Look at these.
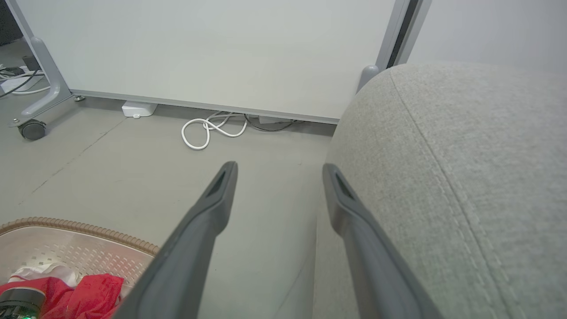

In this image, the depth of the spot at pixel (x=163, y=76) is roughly 0.62 meters.
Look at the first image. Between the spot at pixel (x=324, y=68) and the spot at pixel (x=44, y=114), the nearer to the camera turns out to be the spot at pixel (x=324, y=68).
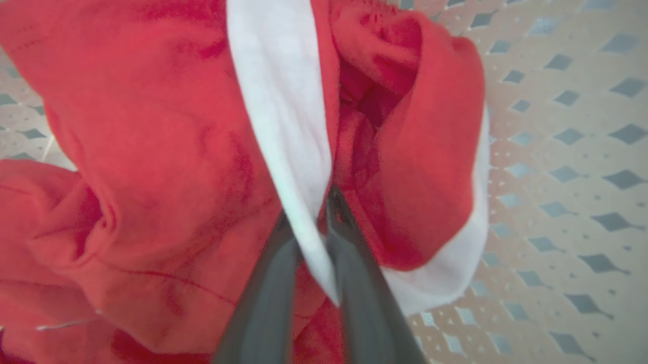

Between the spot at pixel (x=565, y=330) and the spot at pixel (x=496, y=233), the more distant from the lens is the spot at pixel (x=496, y=233).
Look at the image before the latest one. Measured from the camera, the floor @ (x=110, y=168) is 0.55 meters away.
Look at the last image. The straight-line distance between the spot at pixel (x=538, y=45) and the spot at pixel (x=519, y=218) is 0.06 meters.
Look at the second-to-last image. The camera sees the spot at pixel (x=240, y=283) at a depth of 0.38 meters.
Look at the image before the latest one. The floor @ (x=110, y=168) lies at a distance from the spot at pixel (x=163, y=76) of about 0.29 meters.
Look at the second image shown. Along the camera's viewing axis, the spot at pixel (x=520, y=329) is 0.07 meters out.
